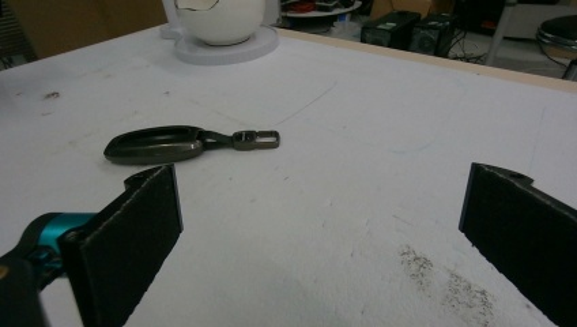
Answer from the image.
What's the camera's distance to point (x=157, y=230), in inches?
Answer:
About 3.1 inches.
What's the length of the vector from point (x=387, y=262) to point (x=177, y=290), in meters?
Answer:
About 0.120 meters.
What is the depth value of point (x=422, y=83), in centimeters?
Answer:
About 34.3 centimeters.
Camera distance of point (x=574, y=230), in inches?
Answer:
About 2.4 inches.
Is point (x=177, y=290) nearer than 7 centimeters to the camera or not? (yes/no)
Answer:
No.
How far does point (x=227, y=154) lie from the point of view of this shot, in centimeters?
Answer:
About 26.0 centimeters.
